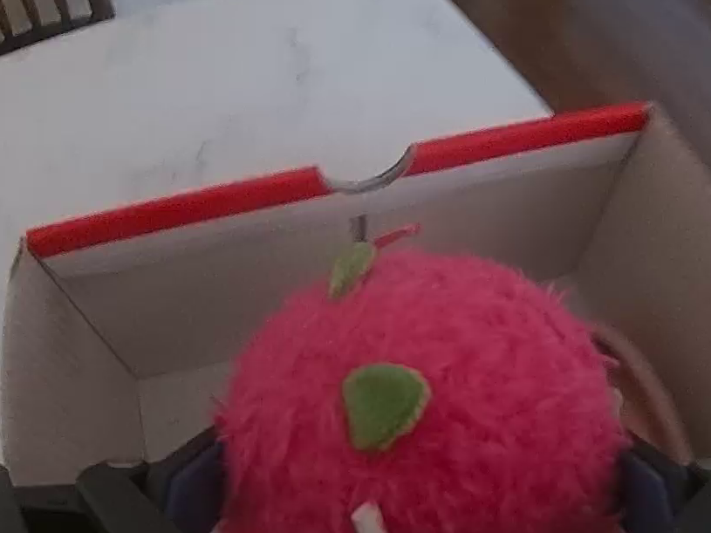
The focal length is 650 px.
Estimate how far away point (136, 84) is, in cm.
33.7
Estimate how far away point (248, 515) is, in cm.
11.6
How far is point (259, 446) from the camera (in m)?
0.116
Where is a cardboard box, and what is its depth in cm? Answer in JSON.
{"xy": [130, 308], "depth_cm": 19.7}
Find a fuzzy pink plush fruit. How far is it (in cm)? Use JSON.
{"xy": [488, 469], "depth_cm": 11.0}
